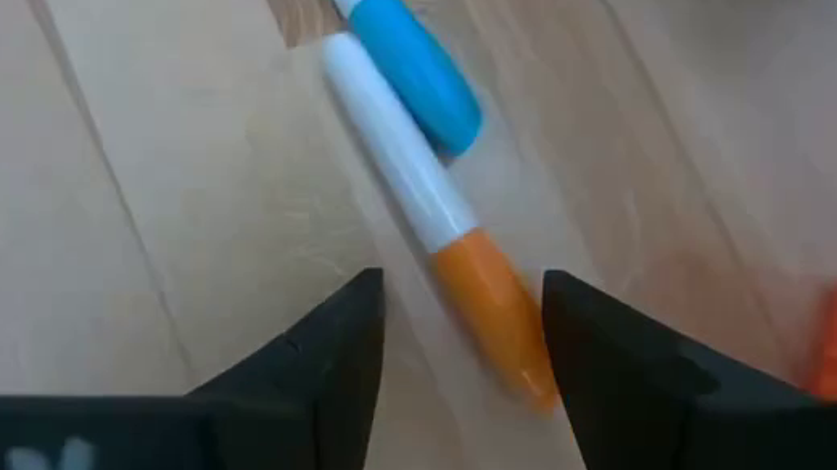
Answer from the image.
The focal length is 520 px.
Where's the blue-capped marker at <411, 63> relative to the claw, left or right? Left
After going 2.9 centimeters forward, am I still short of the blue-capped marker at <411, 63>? No
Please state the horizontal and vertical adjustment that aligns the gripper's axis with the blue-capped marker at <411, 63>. 1.1 centimeters left, then 4.4 centimeters up
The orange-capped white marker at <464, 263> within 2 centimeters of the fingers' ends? Yes
